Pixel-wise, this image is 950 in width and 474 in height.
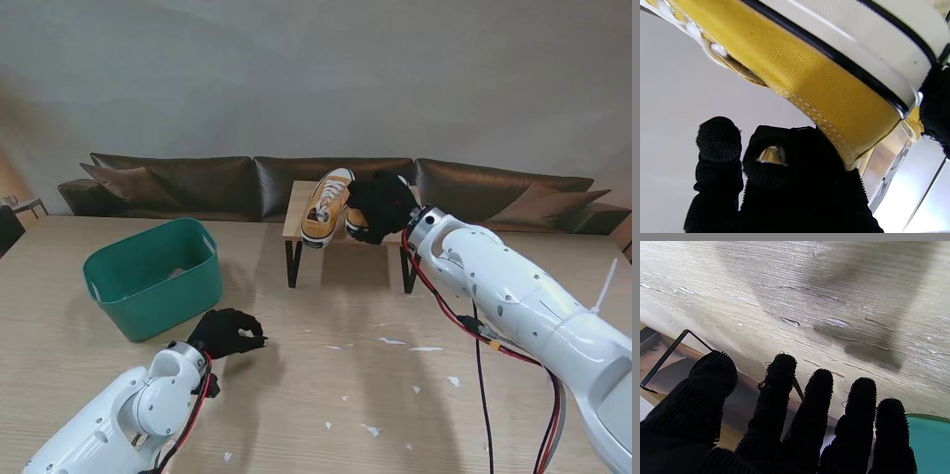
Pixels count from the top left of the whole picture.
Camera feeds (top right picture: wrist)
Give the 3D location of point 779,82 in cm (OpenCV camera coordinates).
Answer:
(-0.6, -1.3, 6.4)

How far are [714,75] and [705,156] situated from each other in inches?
7.46

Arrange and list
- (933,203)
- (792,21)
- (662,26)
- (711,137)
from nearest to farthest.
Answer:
(792,21) → (711,137) → (662,26) → (933,203)

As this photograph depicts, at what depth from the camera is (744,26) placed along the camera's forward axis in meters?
0.061

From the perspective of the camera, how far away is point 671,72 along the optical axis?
0.207m

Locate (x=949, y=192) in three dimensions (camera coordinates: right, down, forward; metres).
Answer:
(2.098, 1.026, 2.486)

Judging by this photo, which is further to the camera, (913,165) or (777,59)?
(913,165)

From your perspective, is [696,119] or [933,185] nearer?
[696,119]

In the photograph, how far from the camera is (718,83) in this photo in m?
0.256

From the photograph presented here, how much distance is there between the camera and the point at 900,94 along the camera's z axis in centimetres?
6.7

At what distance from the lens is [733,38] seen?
0.205ft

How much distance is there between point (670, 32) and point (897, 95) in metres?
0.236

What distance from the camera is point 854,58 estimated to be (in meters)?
0.063

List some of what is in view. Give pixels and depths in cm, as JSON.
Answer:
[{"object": "yellow canvas shoe", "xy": [820, 74], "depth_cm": 6.4}]

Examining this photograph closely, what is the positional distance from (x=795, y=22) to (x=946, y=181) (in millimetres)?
3366

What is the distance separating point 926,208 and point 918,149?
0.831 m

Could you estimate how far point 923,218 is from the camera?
264.1 cm

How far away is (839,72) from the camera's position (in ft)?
0.209
